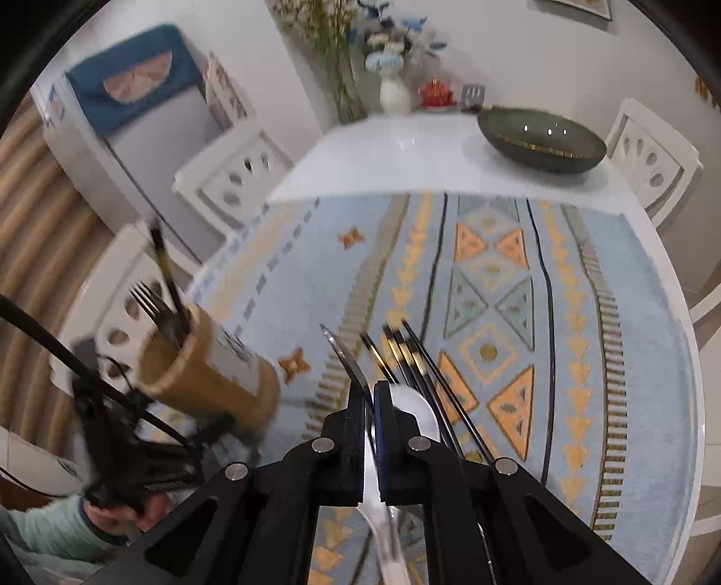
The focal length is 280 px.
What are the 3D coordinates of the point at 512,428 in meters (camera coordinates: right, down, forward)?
(0.127, 0.093, 0.199)

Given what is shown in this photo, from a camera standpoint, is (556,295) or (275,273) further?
(275,273)

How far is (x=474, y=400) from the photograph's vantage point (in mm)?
223

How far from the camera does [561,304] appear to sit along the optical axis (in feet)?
0.78

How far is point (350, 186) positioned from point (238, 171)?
0.33m

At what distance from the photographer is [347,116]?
723mm

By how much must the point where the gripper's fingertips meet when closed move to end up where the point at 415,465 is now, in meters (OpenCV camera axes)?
(0.015, 0.007, -0.056)

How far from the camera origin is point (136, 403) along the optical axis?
0.20m

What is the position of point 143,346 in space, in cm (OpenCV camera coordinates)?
(-20.9, 2.6, 20.6)

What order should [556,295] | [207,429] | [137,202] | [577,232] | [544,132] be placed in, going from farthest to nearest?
1. [137,202]
2. [544,132]
3. [577,232]
4. [556,295]
5. [207,429]

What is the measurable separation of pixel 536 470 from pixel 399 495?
186 millimetres

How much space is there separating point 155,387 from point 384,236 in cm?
32.8

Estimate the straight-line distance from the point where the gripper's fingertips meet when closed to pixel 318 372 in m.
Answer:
0.16

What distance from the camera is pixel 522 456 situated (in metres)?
0.18

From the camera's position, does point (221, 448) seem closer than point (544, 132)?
Yes

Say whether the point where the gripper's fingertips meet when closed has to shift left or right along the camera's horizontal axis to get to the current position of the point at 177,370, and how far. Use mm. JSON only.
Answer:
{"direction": "left", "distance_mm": 135}

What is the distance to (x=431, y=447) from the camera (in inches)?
3.02

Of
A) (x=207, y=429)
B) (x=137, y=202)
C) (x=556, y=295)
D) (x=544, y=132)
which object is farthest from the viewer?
(x=137, y=202)

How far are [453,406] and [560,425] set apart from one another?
0.338 ft

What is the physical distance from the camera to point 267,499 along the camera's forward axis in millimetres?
63

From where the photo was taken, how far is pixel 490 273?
285mm

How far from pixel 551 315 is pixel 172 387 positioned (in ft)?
1.14

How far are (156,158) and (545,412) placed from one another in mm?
1248

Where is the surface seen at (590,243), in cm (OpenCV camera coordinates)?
(31.3, -10.4, 27.5)

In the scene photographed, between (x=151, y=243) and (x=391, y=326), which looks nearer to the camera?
(x=391, y=326)

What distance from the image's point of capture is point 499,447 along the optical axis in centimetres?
19.4

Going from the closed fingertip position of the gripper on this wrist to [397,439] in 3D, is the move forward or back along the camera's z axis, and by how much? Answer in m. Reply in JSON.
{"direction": "back", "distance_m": 0.044}
